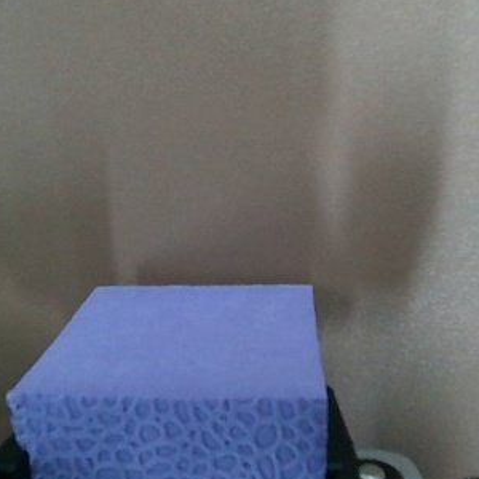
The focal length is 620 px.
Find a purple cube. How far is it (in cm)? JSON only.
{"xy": [170, 419], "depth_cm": 11.3}
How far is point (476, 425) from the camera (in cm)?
17.5
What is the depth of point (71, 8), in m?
0.161
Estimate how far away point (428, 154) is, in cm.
15.7
